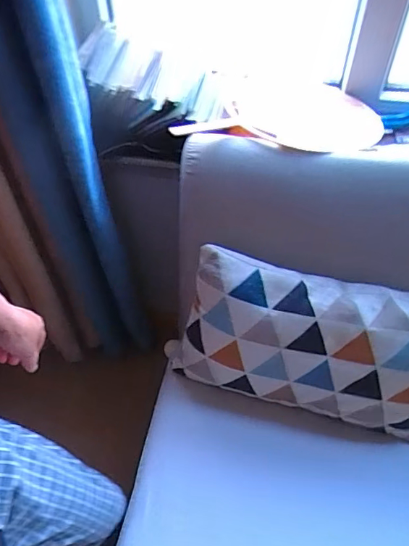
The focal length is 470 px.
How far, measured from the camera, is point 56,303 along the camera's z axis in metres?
1.062

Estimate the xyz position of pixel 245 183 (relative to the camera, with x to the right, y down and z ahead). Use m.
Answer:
(0.062, -0.134, 0.755)

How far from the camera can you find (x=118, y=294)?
1.035 m

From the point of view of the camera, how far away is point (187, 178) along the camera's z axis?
0.762 metres

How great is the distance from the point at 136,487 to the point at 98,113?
63.1cm

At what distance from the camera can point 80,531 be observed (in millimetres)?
593

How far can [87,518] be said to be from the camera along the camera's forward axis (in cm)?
59.4

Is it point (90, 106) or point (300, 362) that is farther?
point (90, 106)

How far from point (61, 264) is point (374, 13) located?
69.4cm

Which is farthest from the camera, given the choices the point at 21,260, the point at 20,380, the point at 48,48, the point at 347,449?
the point at 20,380

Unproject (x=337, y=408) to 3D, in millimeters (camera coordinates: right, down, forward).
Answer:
(218, 225, 772)

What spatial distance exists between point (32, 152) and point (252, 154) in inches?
13.99

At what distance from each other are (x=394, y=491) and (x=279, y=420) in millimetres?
206

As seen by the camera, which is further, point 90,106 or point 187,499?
point 90,106

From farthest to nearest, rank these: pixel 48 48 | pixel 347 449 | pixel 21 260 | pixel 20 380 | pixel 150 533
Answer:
pixel 20 380 > pixel 21 260 > pixel 347 449 > pixel 150 533 > pixel 48 48

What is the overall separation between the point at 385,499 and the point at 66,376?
797 millimetres

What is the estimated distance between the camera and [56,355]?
1182 millimetres

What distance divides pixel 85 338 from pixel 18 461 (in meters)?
0.649

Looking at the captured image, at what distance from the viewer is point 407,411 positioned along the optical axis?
74.6 centimetres

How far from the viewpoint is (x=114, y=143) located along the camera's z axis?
83.5cm

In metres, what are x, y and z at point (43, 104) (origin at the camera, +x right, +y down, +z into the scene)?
(-0.233, -0.239, 0.693)

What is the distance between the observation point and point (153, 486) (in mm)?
742

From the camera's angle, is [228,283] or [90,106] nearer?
[228,283]
